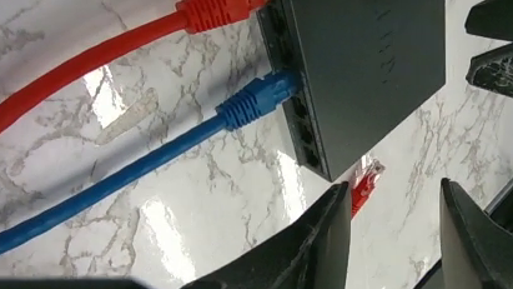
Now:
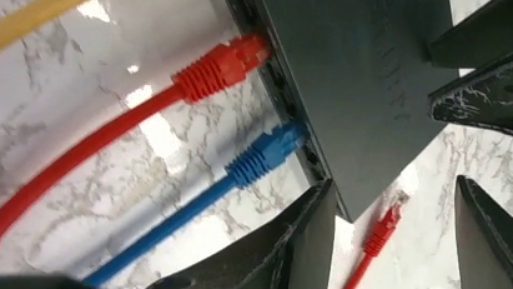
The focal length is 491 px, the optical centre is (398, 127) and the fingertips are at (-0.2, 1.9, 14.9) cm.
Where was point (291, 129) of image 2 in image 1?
[284, 78]
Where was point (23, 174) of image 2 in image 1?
[14, 82]
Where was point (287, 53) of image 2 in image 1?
out of view
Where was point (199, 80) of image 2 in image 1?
[204, 11]
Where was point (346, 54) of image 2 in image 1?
[347, 9]
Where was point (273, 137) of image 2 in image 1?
[266, 83]
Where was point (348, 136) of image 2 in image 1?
[339, 94]
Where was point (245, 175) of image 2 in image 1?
[236, 117]
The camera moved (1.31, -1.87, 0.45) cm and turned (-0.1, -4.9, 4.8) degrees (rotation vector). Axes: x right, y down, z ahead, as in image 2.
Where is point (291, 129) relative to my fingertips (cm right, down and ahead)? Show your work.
Same point in image 1: (284, 78)
Lens distortion: small
Corrected for the turn = (284, 78) rotated by (0.1, 4.9, -4.8) degrees = (324, 86)
Parallax in y = 86 − 129 = -43 px
Pixels from centre = 86 − 127 = -41 px
Depth = (focal length × move down − pixels from centre × move ahead) / parallax = (491 × (-1.87) − (-41) × 0.45) / (-43) = (-918.17 − (-18.45)) / (-43) = -899.72 / (-43) = 20.9 cm
Right of the camera = (x − centre x) × depth / focal length = (291 − 398) × 20.9 / 491 = -4.6 cm
Down from the camera = (y − centre y) × depth / focal length = (129 − 127) × 20.9 / 491 = 0.1 cm
From the fingertips = (right, down, depth) − fingertips = (-4.6, 0.1, 20.9) − (-0.2, 1.9, 14.9) = (-4.4, -1.8, 6.0) cm
Between the fingers? no
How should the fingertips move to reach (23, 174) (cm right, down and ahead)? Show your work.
Same point in image 1: (14, 82)
Lens distortion: small
Corrected for the turn = (14, 82) rotated by (0.1, 4.9, -4.8) degrees = (75, 113)
Parallax in y = 113 − 174 = -61 px
Pixels from centre = 113 − 127 = -14 px
Depth = (focal length × move down − pixels from centre × move ahead) / parallax = (491 × (-1.87) − (-14) × 0.45) / (-61) = (-918.17 − (-6.3)) / (-61) = -911.87 / (-61) = 14.9 cm
Right of the camera ≈ -11.5 cm
Down from the camera ≈ 1.5 cm
From the fingertips = (right, down, depth) − fingertips = (-11.5, 1.5, 14.9) − (-0.2, 1.9, 14.9) = (-11.3, -0.4, 0.0) cm
Between the fingers? no
